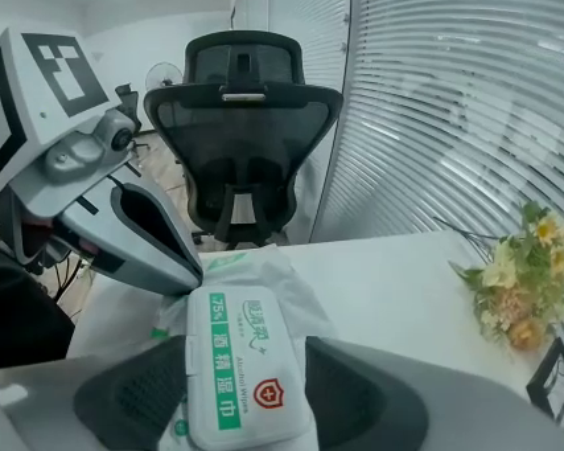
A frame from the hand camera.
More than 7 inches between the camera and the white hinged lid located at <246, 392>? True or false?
False.
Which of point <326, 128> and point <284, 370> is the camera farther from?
The farther one is point <326, 128>.
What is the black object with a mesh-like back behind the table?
An office chair
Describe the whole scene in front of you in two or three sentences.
A pack of alcohol wipes with a white lid sits between the gripper's dark finger pads, above a white table. Another gripper-like device with a black-and-white marker is on the left, and a bunch of flowers lies on the right. Behind the table are a black office chair and a wall of window blinds.
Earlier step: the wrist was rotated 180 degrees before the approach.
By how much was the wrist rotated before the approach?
The wrist was rotated 180 degrees.
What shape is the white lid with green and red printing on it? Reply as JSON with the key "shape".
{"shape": "rounded rectangle"}
